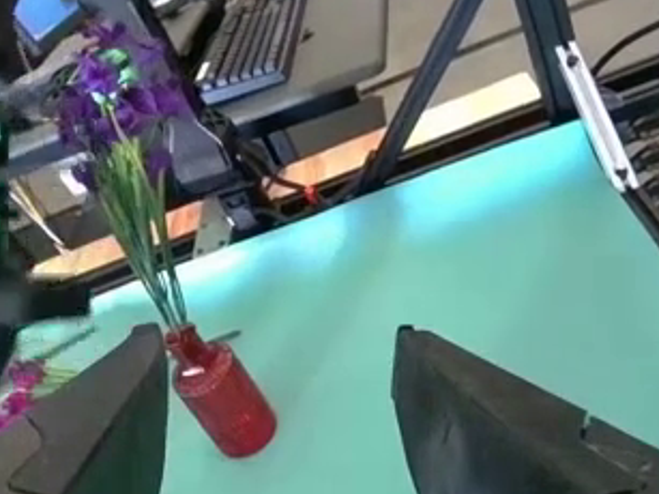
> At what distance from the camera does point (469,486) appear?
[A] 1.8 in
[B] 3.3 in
[B]
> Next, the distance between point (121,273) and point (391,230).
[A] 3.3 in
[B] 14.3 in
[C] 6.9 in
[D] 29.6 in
[B]
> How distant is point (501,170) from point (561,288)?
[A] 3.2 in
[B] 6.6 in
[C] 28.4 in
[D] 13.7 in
[B]
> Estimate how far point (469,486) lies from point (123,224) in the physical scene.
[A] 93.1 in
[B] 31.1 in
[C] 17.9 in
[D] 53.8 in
[C]
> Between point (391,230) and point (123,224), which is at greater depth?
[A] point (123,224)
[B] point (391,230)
[B]
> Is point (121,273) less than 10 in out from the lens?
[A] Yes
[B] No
[B]
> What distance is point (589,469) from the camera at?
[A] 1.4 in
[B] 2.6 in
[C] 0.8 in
[B]
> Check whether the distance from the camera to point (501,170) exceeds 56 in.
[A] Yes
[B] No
[B]
